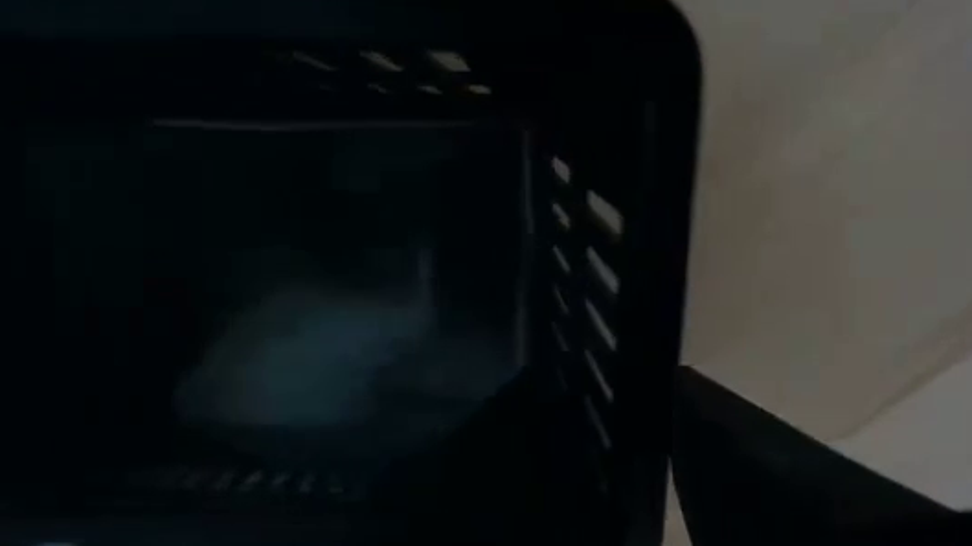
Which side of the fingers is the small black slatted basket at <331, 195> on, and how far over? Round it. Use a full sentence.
The arm's lateral step to align the jaws with the small black slatted basket at <331, 195> is 5 cm left.
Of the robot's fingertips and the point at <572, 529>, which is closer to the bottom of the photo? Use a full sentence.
The point at <572, 529> is closer to the bottom edge than the robot's fingertips.
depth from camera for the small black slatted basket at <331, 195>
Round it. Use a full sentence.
Seen from the camera, the small black slatted basket at <331, 195> lies at a depth of 10 cm.
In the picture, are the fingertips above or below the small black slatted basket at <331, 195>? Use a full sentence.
The fingertips appear below the small black slatted basket at <331, 195> in the picture.
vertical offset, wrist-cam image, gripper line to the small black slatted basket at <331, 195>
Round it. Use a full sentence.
In the wrist view, the vertical jog that puts the tool tip in line with the small black slatted basket at <331, 195> is 4 cm up.
